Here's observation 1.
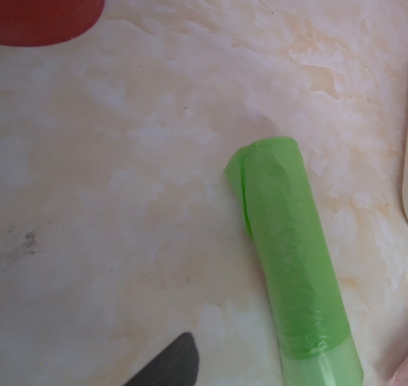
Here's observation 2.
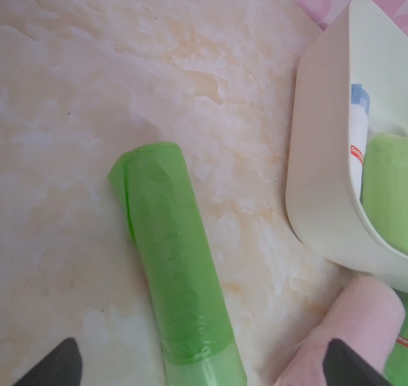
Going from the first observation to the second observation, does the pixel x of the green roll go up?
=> no
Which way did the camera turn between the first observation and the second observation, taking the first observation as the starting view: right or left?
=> right
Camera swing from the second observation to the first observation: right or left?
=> left
